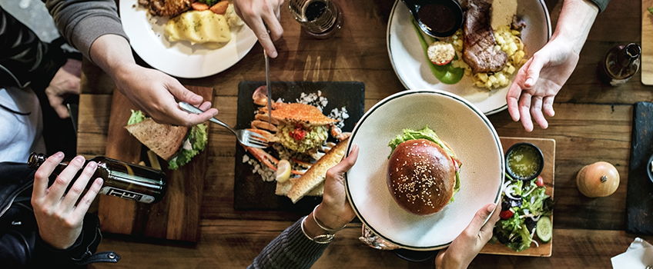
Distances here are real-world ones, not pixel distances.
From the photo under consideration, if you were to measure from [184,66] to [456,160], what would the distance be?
52.9 inches

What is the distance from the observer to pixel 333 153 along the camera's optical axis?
6.73 feet

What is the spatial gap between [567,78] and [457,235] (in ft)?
2.78

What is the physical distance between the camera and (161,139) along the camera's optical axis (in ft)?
6.88

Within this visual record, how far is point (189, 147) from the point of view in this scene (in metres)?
2.12

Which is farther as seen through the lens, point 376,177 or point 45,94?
point 45,94

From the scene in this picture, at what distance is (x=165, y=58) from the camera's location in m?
2.16

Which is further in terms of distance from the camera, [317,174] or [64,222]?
[317,174]

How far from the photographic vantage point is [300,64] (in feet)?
7.15

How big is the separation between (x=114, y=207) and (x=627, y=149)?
247 centimetres

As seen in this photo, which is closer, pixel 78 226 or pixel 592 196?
pixel 78 226

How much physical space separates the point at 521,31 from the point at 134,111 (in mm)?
1879

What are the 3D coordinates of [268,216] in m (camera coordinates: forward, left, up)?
(2.16, 0.28, -0.40)

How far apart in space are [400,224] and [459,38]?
0.90m

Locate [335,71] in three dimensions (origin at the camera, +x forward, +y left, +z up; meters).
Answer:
(2.16, -0.04, 0.31)

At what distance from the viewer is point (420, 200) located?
5.39 feet

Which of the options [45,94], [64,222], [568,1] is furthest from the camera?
[45,94]

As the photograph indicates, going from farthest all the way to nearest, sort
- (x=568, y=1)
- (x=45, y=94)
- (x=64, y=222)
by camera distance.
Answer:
1. (x=45, y=94)
2. (x=568, y=1)
3. (x=64, y=222)

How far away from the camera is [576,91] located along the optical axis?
6.77 feet

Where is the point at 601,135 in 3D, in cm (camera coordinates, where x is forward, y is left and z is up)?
(206, -128, -1)

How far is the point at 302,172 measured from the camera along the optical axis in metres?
2.10

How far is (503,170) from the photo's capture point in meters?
1.70

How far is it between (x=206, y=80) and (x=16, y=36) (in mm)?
1021
